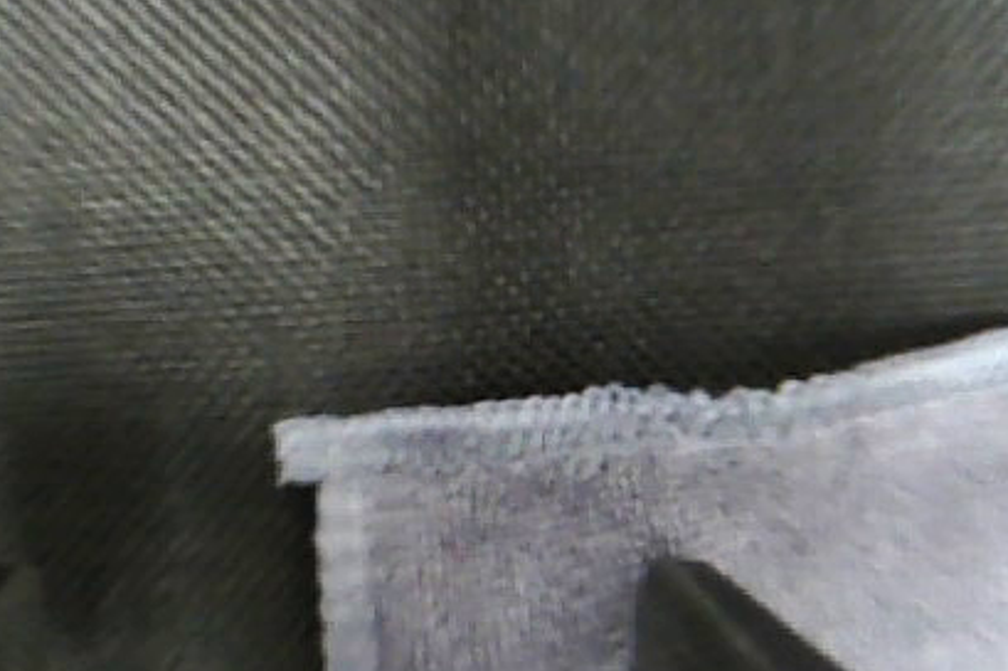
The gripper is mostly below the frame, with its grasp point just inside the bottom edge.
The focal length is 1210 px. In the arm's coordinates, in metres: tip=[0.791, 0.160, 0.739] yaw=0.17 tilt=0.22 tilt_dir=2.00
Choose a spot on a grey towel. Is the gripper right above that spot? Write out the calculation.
Grey towel: at (925, 509)
Where the gripper would land: (339, 630)
Offset right in the image: about 0.057 m
Offset up in the image: about 0.015 m
Image right, in the arm's axes = (cos(yaw), sin(yaw)) = (cos(0.17), sin(0.17)) = (0.986, 0.169)
Image up, in the arm's axes = (-sin(yaw), cos(yaw)) = (-0.169, 0.986)
Move = offset right * image right + offset up * image up = 0.057 * (0.986, 0.169) + 0.015 * (-0.169, 0.986) = (0.054, 0.024) m
Target = tip + move = (0.791, 0.160) + (0.054, 0.024) = (0.845, 0.184) m
Length of the move = sqrt(0.054^2 + 0.024^2) = 0.059 m
Lined up (within 0.02 m)? 0.059 >= 0.02, so no
